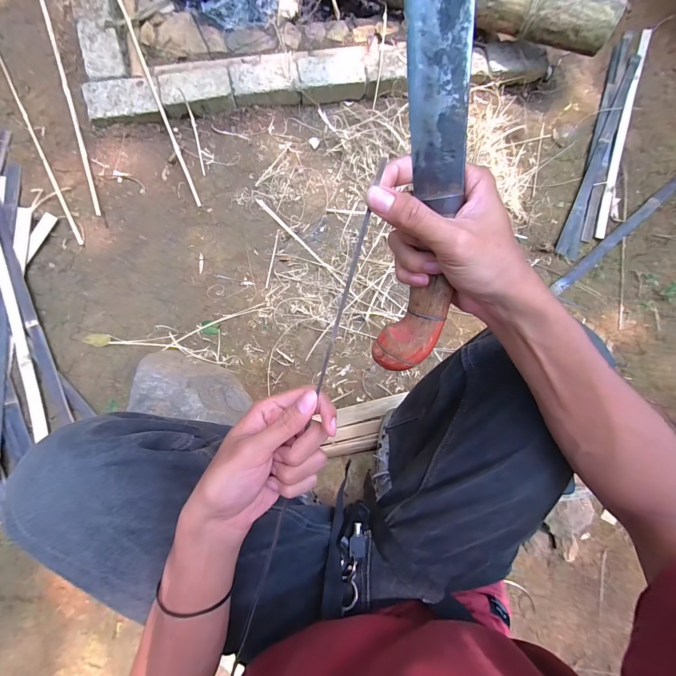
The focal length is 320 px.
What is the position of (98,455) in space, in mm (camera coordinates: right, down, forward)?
(-186, 91, 245)

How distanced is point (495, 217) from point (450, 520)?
33.0 cm

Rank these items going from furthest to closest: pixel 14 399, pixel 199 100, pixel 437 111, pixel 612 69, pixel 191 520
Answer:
pixel 612 69 > pixel 199 100 > pixel 14 399 > pixel 191 520 > pixel 437 111

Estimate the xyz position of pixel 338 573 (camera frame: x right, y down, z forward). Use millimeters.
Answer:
(0, 282, 379)

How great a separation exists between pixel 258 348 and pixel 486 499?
71.7 cm

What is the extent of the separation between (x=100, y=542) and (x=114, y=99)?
1.194 m

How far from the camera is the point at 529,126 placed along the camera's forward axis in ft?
3.646

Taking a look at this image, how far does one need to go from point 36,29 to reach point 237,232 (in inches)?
36.01

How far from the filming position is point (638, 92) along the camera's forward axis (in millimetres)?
1149

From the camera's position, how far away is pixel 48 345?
890 mm

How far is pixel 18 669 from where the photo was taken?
796mm

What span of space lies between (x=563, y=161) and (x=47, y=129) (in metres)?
1.666

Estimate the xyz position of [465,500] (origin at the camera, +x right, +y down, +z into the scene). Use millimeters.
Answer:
(143, 182, 354)

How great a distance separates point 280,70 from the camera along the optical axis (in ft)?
3.199

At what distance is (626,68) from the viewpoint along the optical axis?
45.07 inches

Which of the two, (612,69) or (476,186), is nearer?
(476,186)

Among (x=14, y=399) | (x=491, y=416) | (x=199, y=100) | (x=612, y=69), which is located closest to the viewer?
(x=491, y=416)

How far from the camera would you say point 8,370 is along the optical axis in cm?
86.2

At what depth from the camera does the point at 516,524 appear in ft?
1.148

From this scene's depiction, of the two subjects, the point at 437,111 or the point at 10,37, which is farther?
the point at 10,37

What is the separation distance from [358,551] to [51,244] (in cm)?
114.4

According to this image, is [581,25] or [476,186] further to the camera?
[581,25]

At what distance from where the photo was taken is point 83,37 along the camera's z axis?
92.9 centimetres
